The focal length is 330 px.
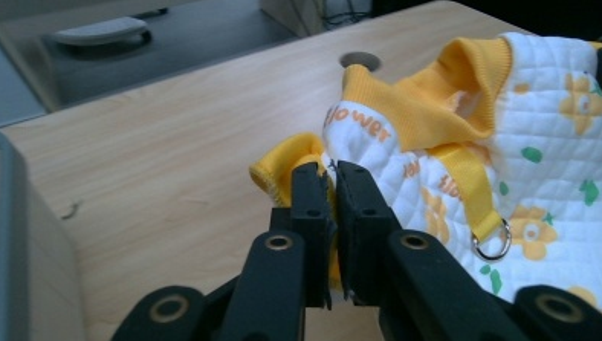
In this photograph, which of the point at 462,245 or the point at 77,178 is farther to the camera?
the point at 77,178

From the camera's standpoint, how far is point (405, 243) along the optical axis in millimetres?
70

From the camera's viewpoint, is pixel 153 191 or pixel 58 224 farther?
pixel 153 191

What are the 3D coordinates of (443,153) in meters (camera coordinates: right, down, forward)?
(0.070, -0.008, 0.165)

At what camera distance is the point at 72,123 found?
0.314 m

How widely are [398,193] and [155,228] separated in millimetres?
179

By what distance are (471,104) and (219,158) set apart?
0.638 ft

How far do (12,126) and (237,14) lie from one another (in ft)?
5.455

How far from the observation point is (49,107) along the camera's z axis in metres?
1.116

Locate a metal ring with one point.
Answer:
[492,240]

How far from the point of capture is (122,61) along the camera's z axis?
1.431 m

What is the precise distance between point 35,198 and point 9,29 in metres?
1.151

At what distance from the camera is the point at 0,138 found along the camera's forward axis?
167 millimetres

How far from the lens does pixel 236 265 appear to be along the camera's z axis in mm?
216

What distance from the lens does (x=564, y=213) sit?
0.179 meters

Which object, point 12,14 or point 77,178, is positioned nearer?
point 77,178

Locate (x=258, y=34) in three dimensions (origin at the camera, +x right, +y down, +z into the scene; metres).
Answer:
(-0.206, -0.666, 1.618)

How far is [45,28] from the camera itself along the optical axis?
1.007 metres
